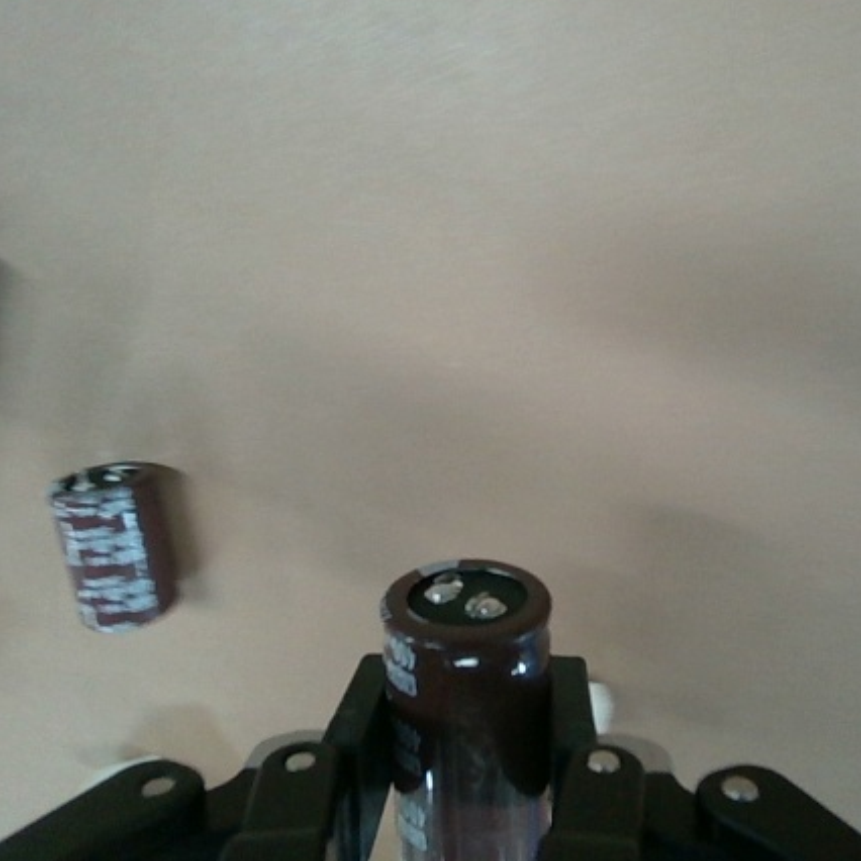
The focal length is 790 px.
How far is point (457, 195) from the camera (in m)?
0.205
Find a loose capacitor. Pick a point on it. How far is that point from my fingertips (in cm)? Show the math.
Where the fingertips would meet: pixel (470, 727), depth ≈ 16.4 cm
Loose capacitor: pixel (116, 546), depth ≈ 23.3 cm
Ahead = object depth - fingertip depth = 23.3 - 16.4 = 6.9 cm
Right of the fingertips ≈ -11.1 cm
Down from the fingertips ≈ -2.8 cm
Straight-line distance = √(ahead² + right² + down²) = √(6.9² + (-11.1)² + (-2.8)²) = 13.4 cm
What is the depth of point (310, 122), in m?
0.206
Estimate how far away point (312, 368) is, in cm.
22.9
